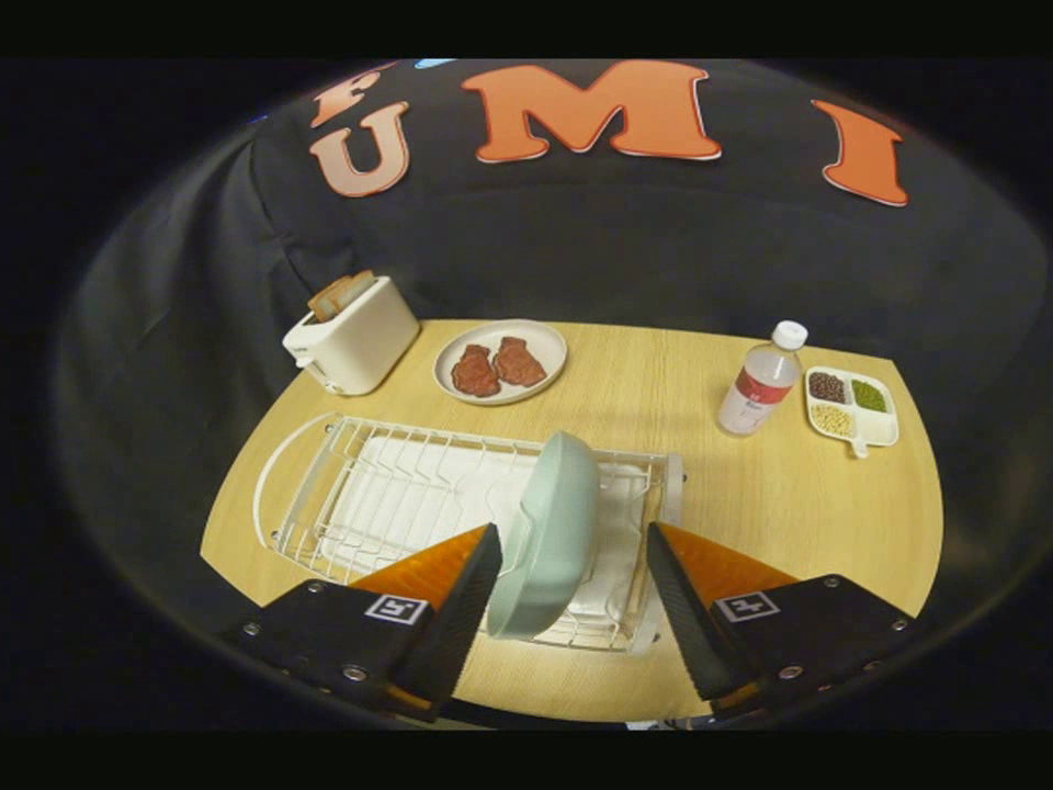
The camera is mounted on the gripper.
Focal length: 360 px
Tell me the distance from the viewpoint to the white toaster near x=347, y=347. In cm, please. approximately 43.9 cm
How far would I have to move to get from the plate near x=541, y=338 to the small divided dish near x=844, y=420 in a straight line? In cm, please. approximately 45.1 cm
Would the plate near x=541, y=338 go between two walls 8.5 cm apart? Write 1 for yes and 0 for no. 0
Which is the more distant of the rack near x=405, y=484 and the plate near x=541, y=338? the plate
